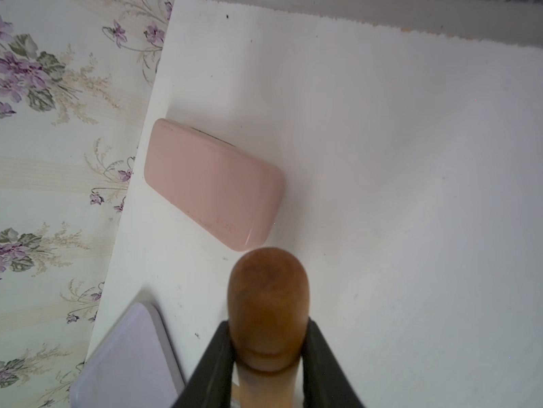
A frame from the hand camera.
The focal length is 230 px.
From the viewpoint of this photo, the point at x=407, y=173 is 14.2 centimeters away.
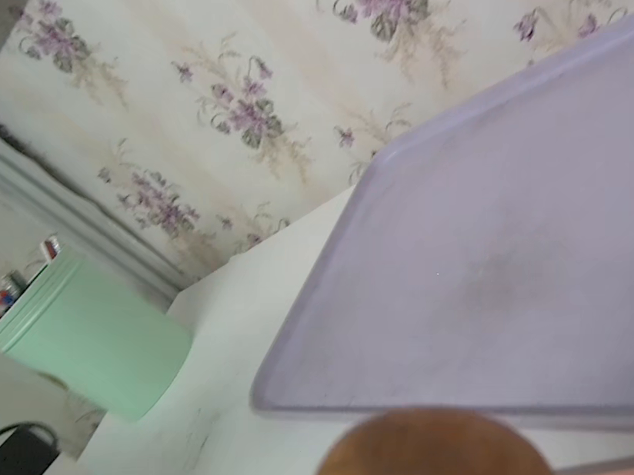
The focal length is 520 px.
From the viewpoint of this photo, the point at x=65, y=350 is 54.5 centimeters away.
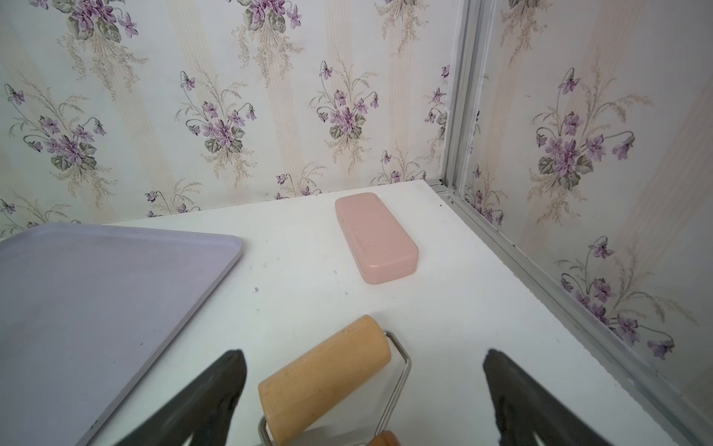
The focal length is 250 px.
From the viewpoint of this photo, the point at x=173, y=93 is 39.9 centimeters away.
